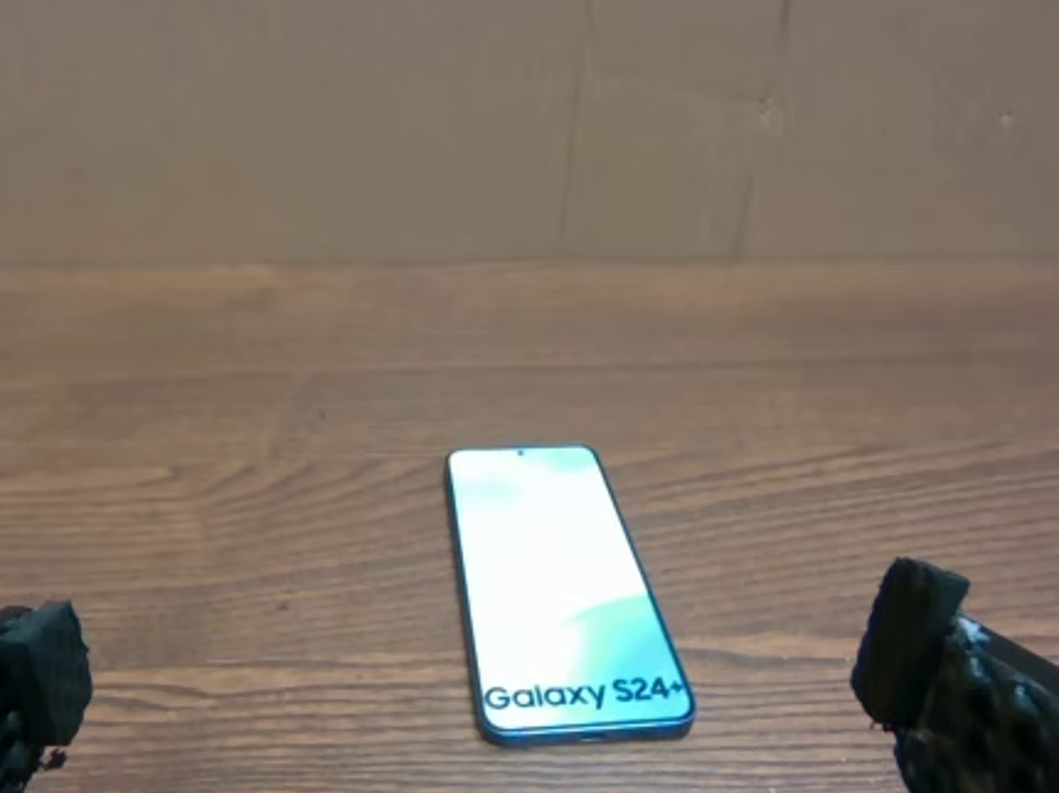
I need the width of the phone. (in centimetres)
8 cm.
